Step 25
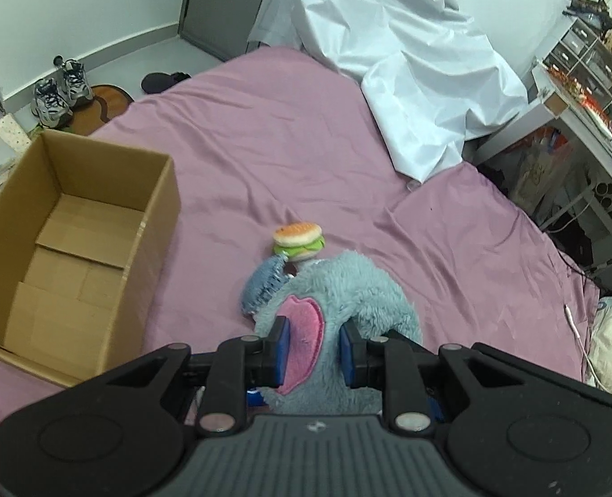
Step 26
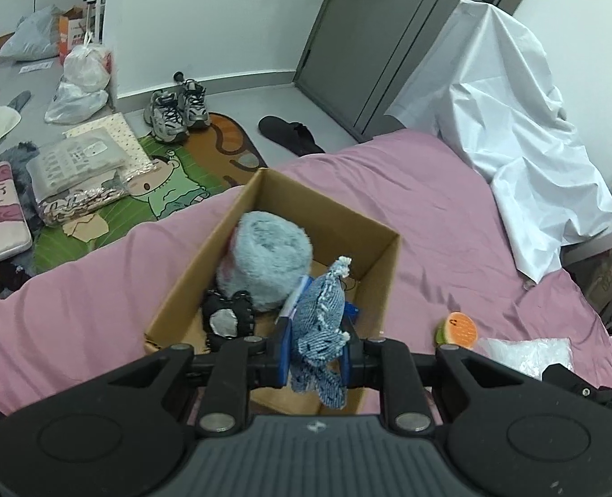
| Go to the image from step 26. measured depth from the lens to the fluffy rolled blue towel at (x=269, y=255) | 28.0 cm |
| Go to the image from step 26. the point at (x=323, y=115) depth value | 146.7 cm |
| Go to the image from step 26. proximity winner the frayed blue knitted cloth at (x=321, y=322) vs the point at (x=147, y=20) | The frayed blue knitted cloth at (x=321, y=322) |
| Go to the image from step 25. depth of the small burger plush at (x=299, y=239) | 30.9 cm |
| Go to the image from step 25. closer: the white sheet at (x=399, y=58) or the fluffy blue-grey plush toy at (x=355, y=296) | The fluffy blue-grey plush toy |
